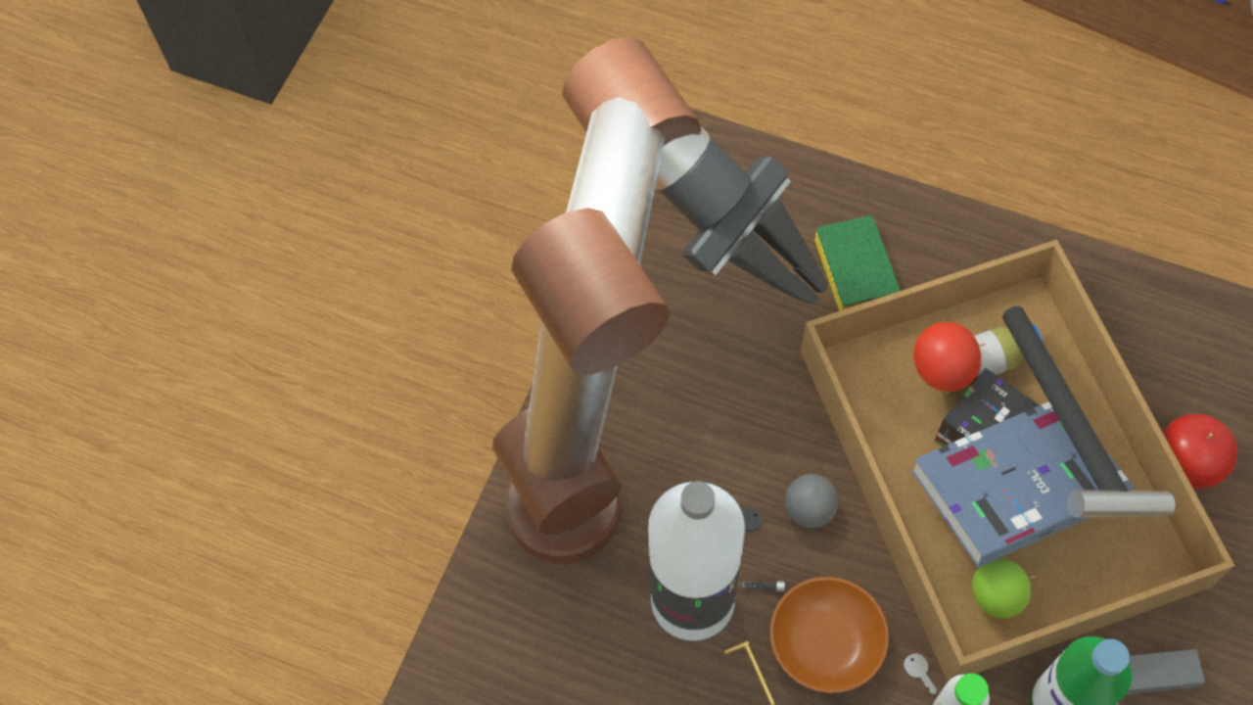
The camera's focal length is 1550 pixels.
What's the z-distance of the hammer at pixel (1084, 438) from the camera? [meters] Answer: 1.57
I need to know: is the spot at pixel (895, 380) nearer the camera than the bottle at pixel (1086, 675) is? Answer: no
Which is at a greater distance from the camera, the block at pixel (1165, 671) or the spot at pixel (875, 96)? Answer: spot at pixel (875, 96)
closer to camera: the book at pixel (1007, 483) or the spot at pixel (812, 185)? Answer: book at pixel (1007, 483)
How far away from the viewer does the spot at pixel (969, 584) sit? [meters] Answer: 1.63
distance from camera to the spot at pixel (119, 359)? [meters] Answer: 2.81
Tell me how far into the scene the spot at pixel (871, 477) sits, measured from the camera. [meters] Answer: 1.62
